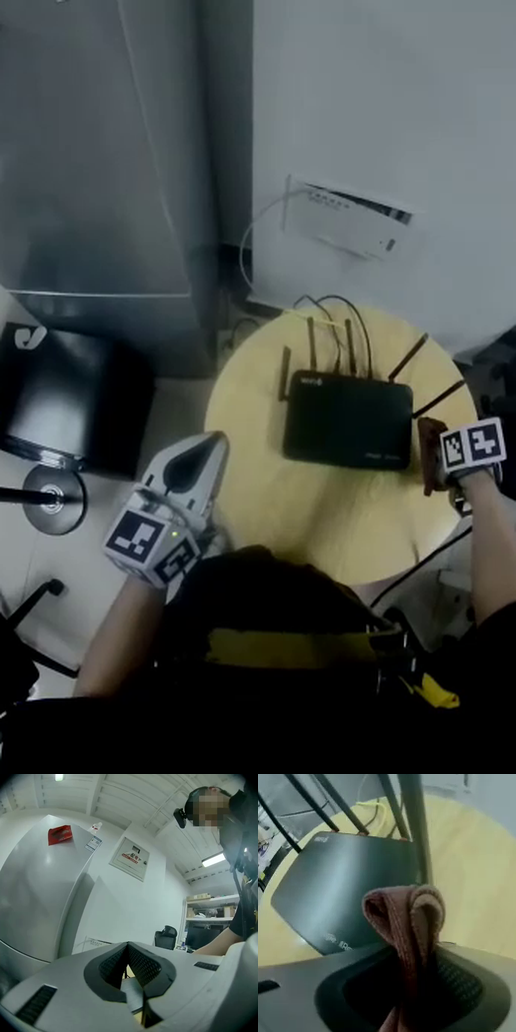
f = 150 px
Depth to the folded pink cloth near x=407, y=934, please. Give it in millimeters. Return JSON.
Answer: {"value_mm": 94}
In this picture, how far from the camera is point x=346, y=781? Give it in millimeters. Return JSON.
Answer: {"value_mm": 537}
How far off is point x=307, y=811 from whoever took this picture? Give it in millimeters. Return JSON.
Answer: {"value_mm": 536}
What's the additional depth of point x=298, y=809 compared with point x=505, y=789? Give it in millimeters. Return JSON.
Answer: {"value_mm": 265}
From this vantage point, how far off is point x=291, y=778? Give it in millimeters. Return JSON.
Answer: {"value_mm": 181}
